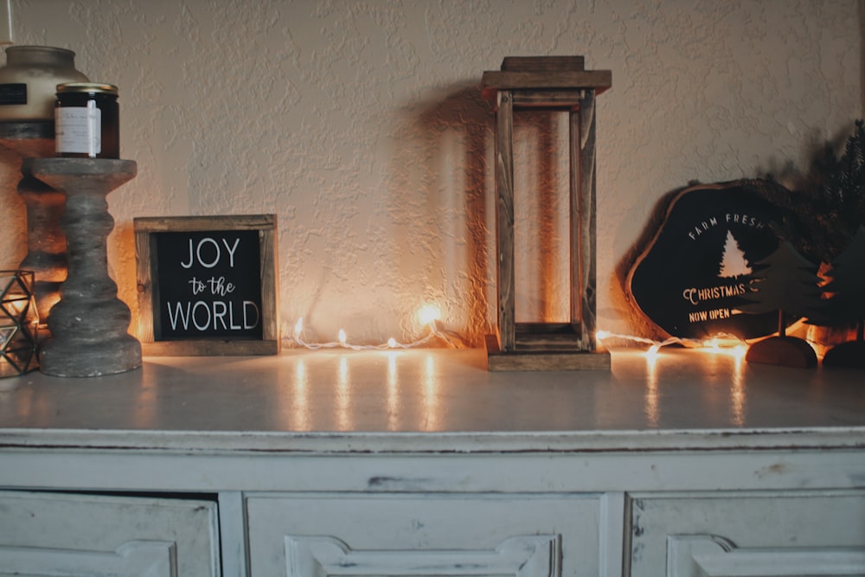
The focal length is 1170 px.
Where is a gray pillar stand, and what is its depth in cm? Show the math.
Location: (88, 276)
Opposite edges: (83, 158), (92, 375)
Apparent size = sqrt((92 - 83)^2 + (375 - 158)^2) = 217 px
Physical size: about 27.6 cm
Depth = focal length * physical size / apparent size = 1170 * 27.6 / 217 = 148.8 cm
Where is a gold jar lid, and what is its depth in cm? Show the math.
Location: (87, 87)
Opposite edges: (57, 86), (117, 90)
Apparent size = sqrt((117 - 57)^2 + (90 - 86)^2) = 60 px
Physical size: about 7.5 cm
Depth = focal length * physical size / apparent size = 1170 * 7.5 / 60 = 146.2 cm
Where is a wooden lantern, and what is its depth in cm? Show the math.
Location: (580, 111)
Opposite edges: (547, 56), (547, 368)
Apparent size = 368 - 56 = 312 px
Physical size: about 39.2 cm
Depth = focal length * physical size / apparent size = 1170 * 39.2 / 312 = 147.0 cm
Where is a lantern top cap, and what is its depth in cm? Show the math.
Location: (543, 75)
Opposite edges: (483, 77), (611, 73)
Apparent size = sqrt((611 - 483)^2 + (77 - 73)^2) = 128 px
Physical size: about 15.8 cm
Depth = focal length * physical size / apparent size = 1170 * 15.8 / 128 = 144.4 cm
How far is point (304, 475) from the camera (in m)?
1.250
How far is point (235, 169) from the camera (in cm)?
165.1
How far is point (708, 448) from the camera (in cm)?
123.5
